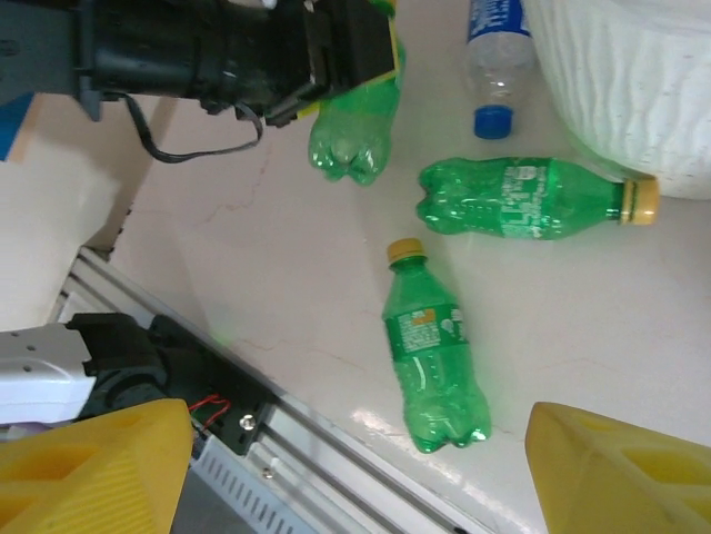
### Which of the bin wall seen at 633,79 and pixel 632,247 is at the front, depth-wise?
The bin wall seen at 633,79

### What's the depth to pixel 143,503? Roughly is fine.
Roughly 75 millimeters

### For this image, determine the depth of pixel 652,303. Roughly is fine.
Roughly 300 millimeters

